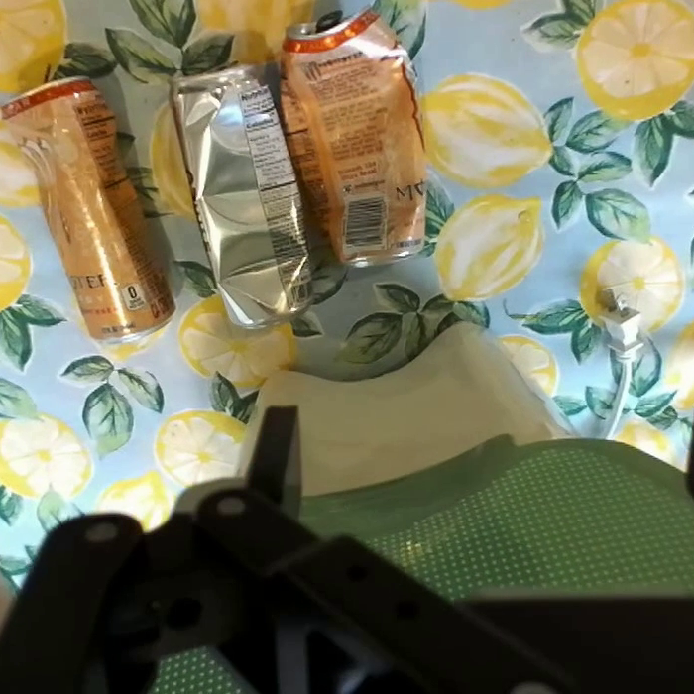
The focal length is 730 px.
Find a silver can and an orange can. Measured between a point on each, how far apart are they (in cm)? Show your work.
Silver can: pixel (245, 193), depth ~ 43.7 cm
Orange can: pixel (91, 212), depth ~ 42.6 cm
Offset across the image ~ 8.9 cm
Depth offset = 43.7 - 42.6 = 1.1 cm
Total distance = sqrt(offset across the image**2 + depth offset**2) = sqrt(8.9**2 + 1.1**2) = 9.0 cm
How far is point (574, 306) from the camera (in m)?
0.528
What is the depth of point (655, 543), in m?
0.235
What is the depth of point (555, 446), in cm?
28.2
